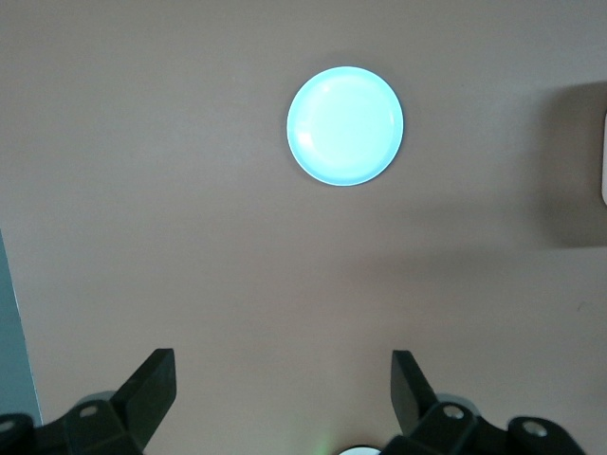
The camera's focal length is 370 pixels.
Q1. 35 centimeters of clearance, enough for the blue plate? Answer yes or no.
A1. Yes

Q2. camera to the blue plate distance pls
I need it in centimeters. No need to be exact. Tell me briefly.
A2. It's 59 centimeters away.

